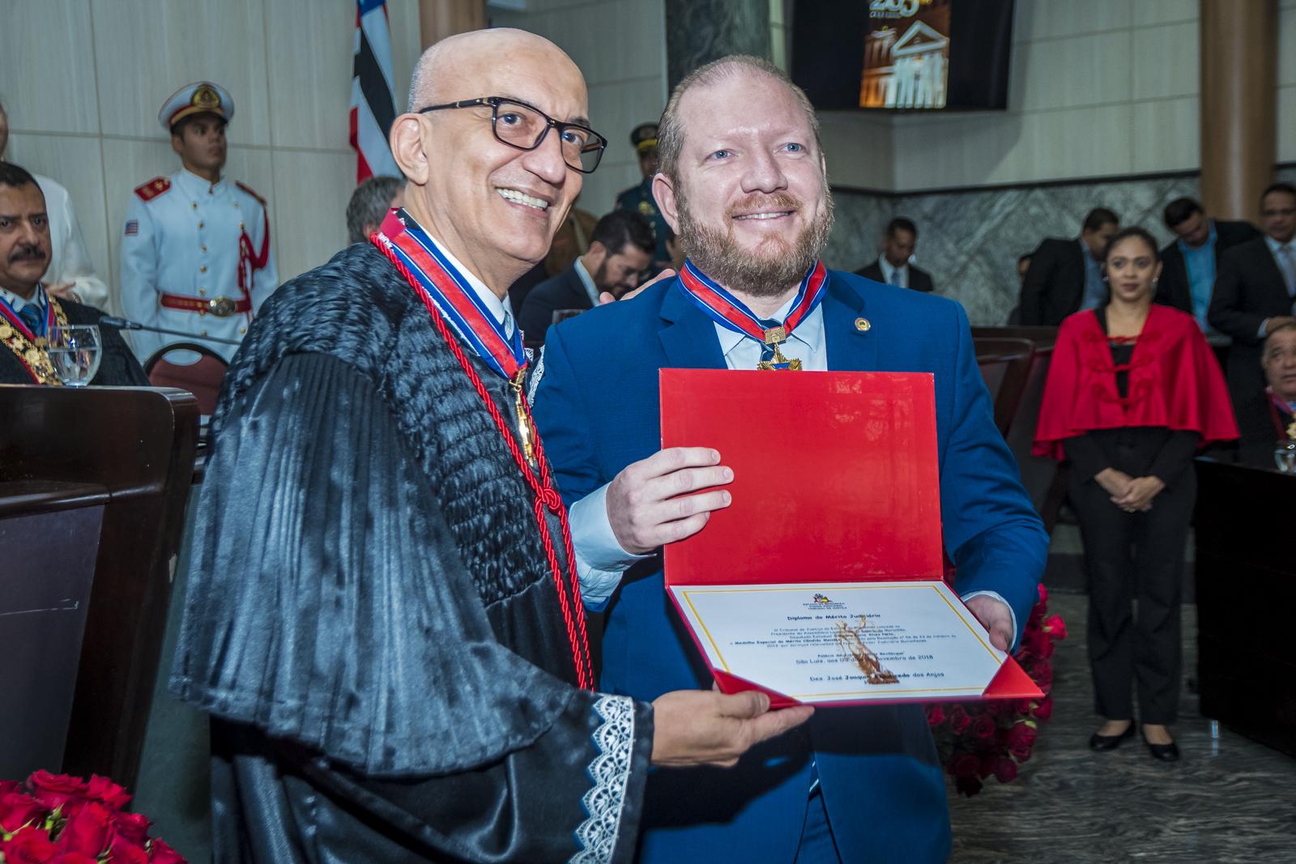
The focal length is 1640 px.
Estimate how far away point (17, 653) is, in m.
1.827
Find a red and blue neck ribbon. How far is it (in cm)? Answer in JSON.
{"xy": [453, 294], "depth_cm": 148.2}
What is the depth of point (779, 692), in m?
1.319
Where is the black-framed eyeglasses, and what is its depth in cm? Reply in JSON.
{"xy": [535, 129], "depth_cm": 151.1}
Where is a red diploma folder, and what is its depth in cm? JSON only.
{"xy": [823, 540], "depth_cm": 150.6}
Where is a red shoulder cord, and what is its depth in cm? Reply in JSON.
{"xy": [537, 485], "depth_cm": 148.6}
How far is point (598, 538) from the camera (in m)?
1.575
